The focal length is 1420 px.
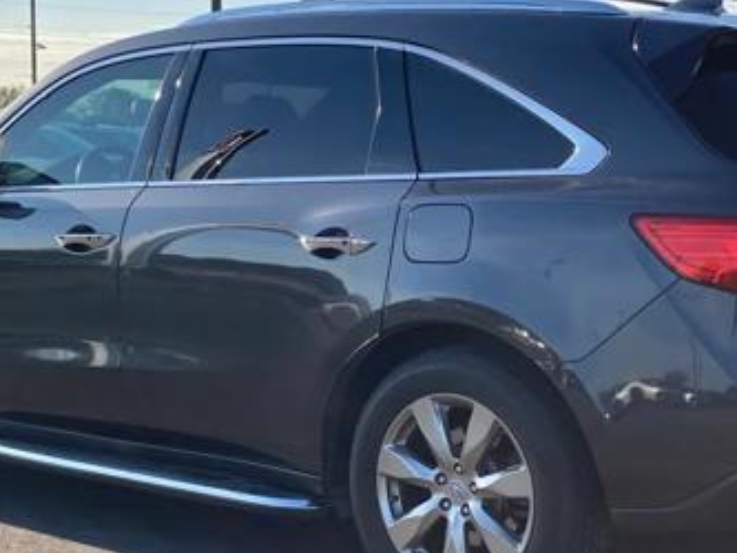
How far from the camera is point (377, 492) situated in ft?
13.8

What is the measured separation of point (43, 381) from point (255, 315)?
3.59 feet

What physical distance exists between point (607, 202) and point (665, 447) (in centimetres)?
67

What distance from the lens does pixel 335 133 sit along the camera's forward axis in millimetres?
4467

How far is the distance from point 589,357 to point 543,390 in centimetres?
23

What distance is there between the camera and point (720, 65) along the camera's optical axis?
13.0 ft

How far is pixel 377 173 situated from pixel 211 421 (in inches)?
39.3

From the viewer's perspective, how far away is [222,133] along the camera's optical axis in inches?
188

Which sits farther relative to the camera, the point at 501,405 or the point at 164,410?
the point at 164,410

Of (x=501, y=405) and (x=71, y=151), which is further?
(x=71, y=151)

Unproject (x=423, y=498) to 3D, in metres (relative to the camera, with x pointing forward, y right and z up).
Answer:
(4.21, 0.17, -0.66)

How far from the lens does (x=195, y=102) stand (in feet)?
16.0

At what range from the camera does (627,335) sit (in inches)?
145

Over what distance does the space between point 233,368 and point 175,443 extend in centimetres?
43

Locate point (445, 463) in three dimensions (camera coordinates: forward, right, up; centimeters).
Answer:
(408, 22, -54)

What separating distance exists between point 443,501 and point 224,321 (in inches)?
37.1

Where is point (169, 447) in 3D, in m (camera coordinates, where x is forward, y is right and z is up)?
(4.79, -0.67, -0.58)

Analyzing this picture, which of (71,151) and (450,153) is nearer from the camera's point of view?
(450,153)

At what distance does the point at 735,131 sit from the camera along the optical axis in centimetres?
377

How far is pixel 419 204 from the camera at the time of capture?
4.13 metres

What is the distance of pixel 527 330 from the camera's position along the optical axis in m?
3.83
